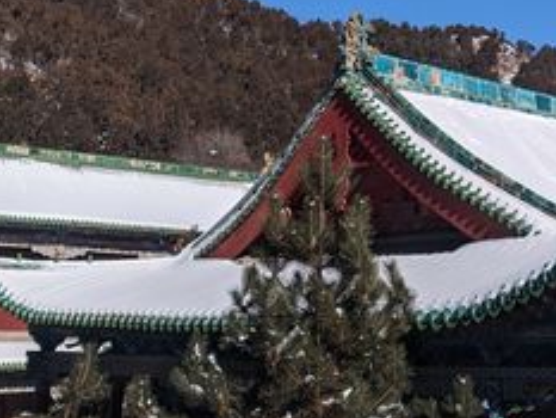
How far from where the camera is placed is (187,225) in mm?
31745

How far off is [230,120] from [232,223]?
195 feet

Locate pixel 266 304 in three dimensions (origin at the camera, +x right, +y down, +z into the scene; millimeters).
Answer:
(-78, 710, 7897)

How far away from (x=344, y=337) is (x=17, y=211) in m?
22.0

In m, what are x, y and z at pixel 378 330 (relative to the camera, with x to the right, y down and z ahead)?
(0.75, 0.90, 7.78)

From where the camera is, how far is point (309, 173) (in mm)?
8479

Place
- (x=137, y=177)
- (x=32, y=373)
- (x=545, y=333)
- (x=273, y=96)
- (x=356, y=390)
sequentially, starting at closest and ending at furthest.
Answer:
(x=356, y=390) → (x=545, y=333) → (x=32, y=373) → (x=137, y=177) → (x=273, y=96)

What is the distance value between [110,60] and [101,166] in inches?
1762

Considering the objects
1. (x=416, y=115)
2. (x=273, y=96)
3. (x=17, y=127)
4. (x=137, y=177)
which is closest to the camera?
(x=416, y=115)

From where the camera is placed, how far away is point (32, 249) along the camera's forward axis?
2860cm

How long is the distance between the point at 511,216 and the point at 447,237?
3.87ft

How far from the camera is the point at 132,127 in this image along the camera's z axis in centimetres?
6537

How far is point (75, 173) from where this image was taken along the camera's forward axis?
34455 millimetres

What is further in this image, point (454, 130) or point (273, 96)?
point (273, 96)

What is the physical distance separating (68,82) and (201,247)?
57573 mm

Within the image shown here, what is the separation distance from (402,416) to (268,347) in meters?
1.13

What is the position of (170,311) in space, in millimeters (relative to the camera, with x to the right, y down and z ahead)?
(-1130, 1093, 11447)

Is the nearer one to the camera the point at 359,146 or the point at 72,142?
the point at 359,146

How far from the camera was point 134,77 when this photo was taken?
3017 inches

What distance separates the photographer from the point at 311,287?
309 inches

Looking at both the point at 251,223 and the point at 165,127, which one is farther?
the point at 165,127

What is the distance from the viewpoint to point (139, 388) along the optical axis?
9262 millimetres

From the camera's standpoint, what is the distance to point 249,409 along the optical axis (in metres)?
8.00
